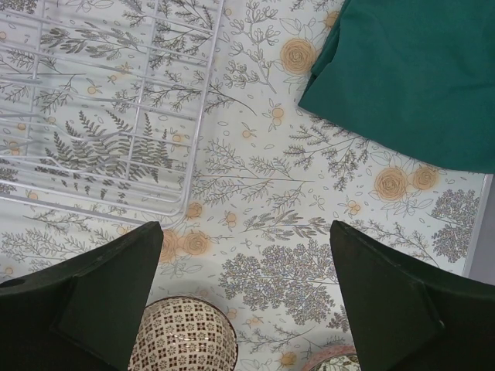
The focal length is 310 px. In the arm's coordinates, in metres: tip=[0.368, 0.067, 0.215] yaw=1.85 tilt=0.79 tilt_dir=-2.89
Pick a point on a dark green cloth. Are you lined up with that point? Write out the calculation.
Dark green cloth: pixel (403, 77)
Where the gripper would land if it went straight down: (242, 191)
Gap right in the picture ~ 0.161 m
Gap up in the picture ~ 0.118 m
Picture right, in the arm's axes = (cos(yaw), sin(yaw)) = (cos(1.85), sin(1.85)) = (-0.276, 0.961)
Picture up, in the arm's axes = (-sin(yaw), cos(yaw)) = (-0.961, -0.276)
Move = gap right * picture right + gap up * picture up = 0.161 * (-0.276, 0.961) + 0.118 * (-0.961, -0.276) = (-0.158, 0.122) m
New position = tip + move = (0.368, 0.067) + (-0.158, 0.122) = (0.210, 0.189) m
Distance to move = sqrt((-0.158)**2 + 0.122**2) = 0.200 m
Lined up (within 0.02 m)? 0.200 >= 0.02, so no
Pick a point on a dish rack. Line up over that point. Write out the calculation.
Dish rack: pixel (87, 151)
Where the gripper would land if it went straight down: (242, 191)
Gap right in the picture ~ -0.174 m
Gap up in the picture ~ 0.045 m
Picture right, in the arm's axes = (cos(yaw), sin(yaw)) = (cos(1.85), sin(1.85)) = (-0.276, 0.961)
Picture up, in the arm's axes = (-sin(yaw), cos(yaw)) = (-0.961, -0.276)
Move = gap right * picture right + gap up * picture up = -0.174 * (-0.276, 0.961) + 0.045 * (-0.961, -0.276) = (0.005, -0.180) m
New position = tip + move = (0.368, 0.067) + (0.005, -0.180) = (0.373, -0.113) m
Distance to move = sqrt(0.005**2 + (-0.180)**2) = 0.180 m
Lined up to begin with (within 0.02 m)? 0.180 >= 0.02, so no
